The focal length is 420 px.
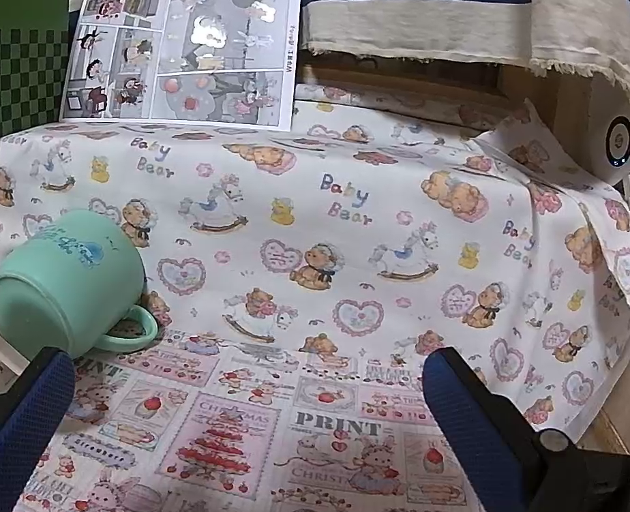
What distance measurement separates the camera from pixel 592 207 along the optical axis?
25.9cm

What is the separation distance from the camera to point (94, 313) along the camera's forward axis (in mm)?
241

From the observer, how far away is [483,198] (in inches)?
10.43

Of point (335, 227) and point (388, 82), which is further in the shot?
point (388, 82)

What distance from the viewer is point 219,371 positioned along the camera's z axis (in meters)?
0.282

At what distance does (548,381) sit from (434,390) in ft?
0.961

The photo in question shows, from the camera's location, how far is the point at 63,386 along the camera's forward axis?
87 mm

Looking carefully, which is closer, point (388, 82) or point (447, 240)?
point (447, 240)

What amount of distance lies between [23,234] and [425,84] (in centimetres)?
39.4

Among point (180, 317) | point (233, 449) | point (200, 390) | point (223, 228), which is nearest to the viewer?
point (233, 449)

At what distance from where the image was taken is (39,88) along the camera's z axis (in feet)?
0.992

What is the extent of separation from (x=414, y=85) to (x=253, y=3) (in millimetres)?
173

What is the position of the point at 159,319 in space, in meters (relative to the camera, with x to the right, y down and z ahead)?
(-0.123, 0.052, 0.315)

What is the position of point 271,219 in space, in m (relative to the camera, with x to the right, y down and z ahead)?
(-0.029, -0.024, 0.275)

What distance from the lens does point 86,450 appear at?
0.622 feet

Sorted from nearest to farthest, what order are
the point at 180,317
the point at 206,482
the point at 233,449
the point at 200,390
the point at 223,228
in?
the point at 206,482 < the point at 233,449 < the point at 200,390 < the point at 223,228 < the point at 180,317

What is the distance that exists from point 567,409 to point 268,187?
1.094ft

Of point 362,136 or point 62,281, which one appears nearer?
point 62,281

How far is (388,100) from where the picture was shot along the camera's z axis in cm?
36.5

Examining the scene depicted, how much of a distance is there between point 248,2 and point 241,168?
0.199 meters

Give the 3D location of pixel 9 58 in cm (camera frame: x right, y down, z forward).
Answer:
(-24.6, -16.2, 24.7)

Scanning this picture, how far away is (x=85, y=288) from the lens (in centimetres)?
23.4

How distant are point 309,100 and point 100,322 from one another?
25.8 cm
